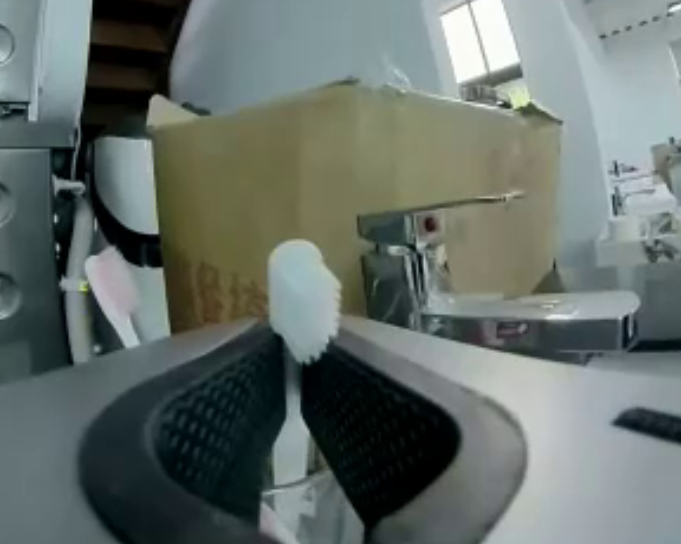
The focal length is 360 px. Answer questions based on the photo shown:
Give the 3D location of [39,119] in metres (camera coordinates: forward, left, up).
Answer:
(0.319, 0.375, 0.165)

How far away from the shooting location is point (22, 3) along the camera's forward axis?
0.741ft

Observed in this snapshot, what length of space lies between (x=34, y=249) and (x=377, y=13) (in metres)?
0.978

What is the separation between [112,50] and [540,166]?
1.974 m

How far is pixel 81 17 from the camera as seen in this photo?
326 millimetres

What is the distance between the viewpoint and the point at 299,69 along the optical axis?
106.5 centimetres

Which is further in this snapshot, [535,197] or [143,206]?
[143,206]

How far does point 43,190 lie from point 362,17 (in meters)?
0.945

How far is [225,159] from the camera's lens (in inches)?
14.98

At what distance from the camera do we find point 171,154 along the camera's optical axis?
475 mm

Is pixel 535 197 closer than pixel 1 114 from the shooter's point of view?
No

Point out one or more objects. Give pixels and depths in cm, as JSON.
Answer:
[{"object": "toothbrush", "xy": [299, 296], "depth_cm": 10.0}]

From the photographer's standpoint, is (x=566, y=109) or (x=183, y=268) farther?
(x=566, y=109)

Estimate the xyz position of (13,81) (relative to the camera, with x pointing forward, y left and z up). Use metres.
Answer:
(0.247, 0.352, 0.179)

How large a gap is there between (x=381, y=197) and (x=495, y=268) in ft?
0.675

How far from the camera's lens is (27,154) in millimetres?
277

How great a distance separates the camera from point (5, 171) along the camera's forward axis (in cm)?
26.4

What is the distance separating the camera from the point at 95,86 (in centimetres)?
147.5
